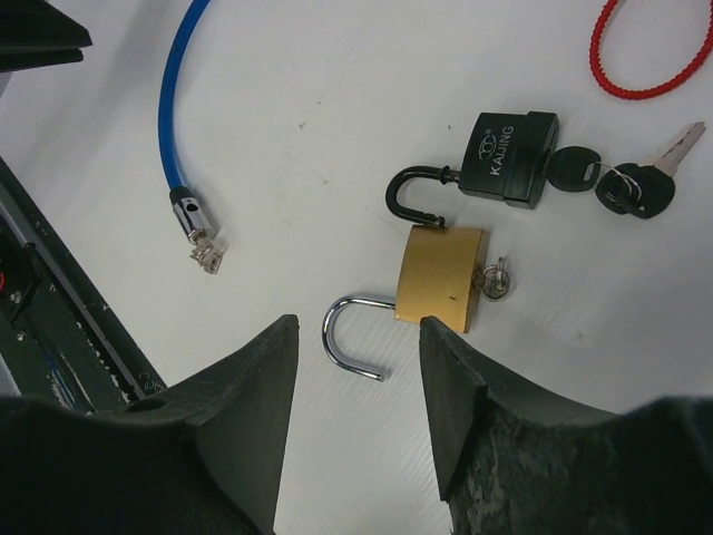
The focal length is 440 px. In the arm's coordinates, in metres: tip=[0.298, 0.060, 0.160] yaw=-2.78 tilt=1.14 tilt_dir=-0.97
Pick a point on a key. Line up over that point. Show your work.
Key: at (573, 167)
Where the gripper would land: (468, 344)
Offset right in the picture: about 0.071 m
Offset up in the picture: about 0.098 m
Picture right, in the arm's axes = (cos(yaw), sin(yaw)) = (cos(-2.78), sin(-2.78)) = (-0.935, -0.354)
Picture up, in the arm's axes = (-sin(yaw), cos(yaw)) = (0.354, -0.935)
Move = offset right * picture right + offset up * picture up = 0.071 * (-0.935, -0.354) + 0.098 * (0.354, -0.935) = (-0.032, -0.117) m
Target = tip + move = (0.298, 0.060) + (-0.032, -0.117) = (0.266, -0.057) m
Length of the move = sqrt((-0.032)^2 + (-0.117)^2) = 0.121 m
Lined up before the move (within 0.02 m)? 0.121 >= 0.02, so no
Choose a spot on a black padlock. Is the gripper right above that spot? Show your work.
Black padlock: at (508, 151)
Where the gripper would land: (468, 344)
Offset right in the picture: about 0.037 m
Offset up in the picture: about 0.113 m
Picture right, in the arm's axes = (cos(yaw), sin(yaw)) = (cos(-2.78), sin(-2.78)) = (-0.935, -0.354)
Picture up, in the arm's axes = (-sin(yaw), cos(yaw)) = (0.354, -0.935)
Move = offset right * picture right + offset up * picture up = 0.037 * (-0.935, -0.354) + 0.113 * (0.354, -0.935) = (0.005, -0.119) m
Target = tip + move = (0.298, 0.060) + (0.005, -0.119) = (0.303, -0.059) m
Length of the move = sqrt(0.005^2 + (-0.119)^2) = 0.119 m
Lined up (within 0.02 m)? 0.119 >= 0.02, so no
